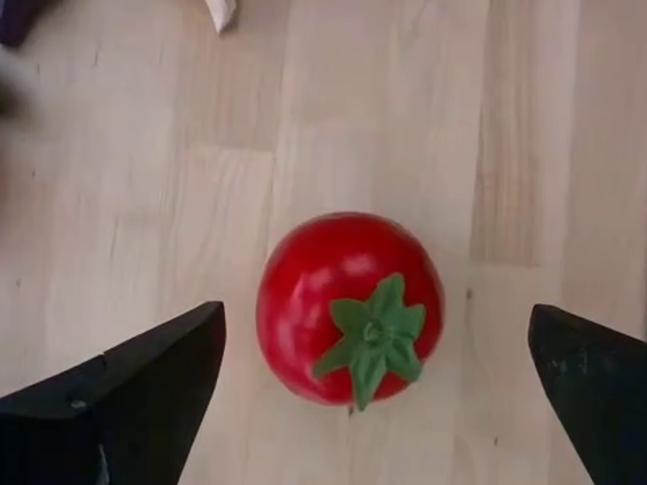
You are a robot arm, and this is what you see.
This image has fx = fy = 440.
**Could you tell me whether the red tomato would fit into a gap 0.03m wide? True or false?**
false

